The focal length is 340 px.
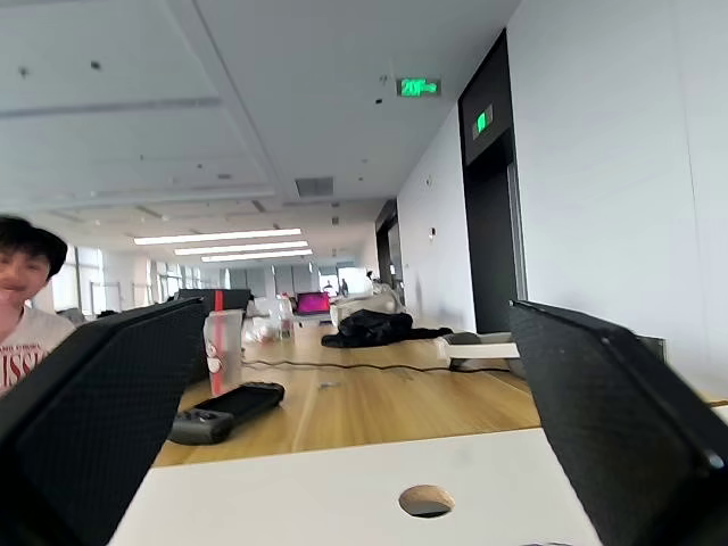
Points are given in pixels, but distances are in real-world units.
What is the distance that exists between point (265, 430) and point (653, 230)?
1.579 metres

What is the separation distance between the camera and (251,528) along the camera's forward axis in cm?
29.3

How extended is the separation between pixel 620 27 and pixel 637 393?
6.579 feet

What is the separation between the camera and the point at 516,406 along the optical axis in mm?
520

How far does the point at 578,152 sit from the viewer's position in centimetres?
168.3

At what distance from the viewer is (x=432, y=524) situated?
27.7cm

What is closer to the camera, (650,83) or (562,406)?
(562,406)

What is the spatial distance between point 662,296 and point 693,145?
0.543m

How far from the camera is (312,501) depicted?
32.3 cm

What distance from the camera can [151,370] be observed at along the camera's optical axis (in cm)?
6.7

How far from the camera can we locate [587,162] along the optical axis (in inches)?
64.54

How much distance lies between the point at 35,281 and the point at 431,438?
99.5 centimetres

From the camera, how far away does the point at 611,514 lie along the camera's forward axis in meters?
0.063

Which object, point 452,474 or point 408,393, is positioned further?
point 408,393

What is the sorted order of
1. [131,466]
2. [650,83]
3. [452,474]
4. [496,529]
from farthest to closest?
[650,83]
[452,474]
[496,529]
[131,466]

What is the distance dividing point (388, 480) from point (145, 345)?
338mm

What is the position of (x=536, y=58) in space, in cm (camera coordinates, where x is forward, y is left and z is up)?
(193.3, -96.1, 130.6)

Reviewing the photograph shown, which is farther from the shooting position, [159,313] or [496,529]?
[496,529]

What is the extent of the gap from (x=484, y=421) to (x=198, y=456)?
1.241 ft

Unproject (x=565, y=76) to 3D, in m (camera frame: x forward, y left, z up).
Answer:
(1.722, -1.004, 1.073)

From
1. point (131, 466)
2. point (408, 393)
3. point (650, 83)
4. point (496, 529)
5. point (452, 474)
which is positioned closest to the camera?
point (131, 466)

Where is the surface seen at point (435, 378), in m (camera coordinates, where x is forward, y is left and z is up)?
(0.707, -0.144, -0.179)

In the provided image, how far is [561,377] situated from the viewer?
75 mm
